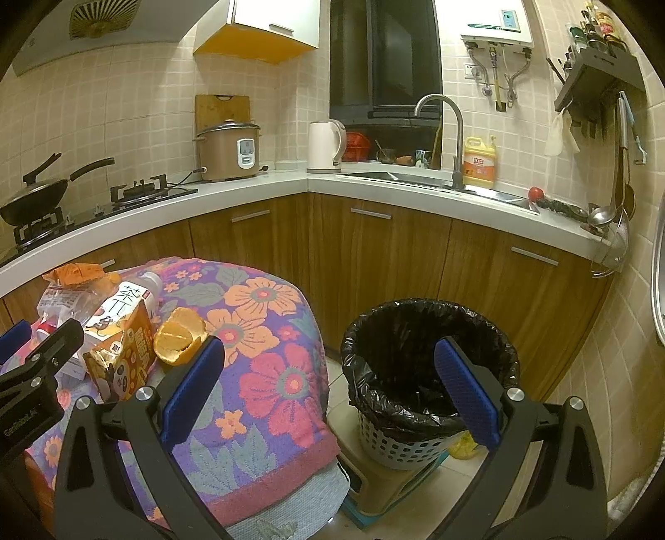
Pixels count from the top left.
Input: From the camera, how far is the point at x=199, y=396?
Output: 3.3 inches
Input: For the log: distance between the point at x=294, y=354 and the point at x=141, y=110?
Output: 47.8 inches
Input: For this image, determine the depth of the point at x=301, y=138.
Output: 50.0 inches
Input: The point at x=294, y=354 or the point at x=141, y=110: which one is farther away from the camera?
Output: the point at x=141, y=110
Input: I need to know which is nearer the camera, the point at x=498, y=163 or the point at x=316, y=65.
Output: the point at x=498, y=163
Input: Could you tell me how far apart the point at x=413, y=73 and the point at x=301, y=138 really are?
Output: 28.5 inches
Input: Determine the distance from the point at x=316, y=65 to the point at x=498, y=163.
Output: 44.0 inches
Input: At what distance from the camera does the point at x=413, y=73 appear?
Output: 39.6 inches
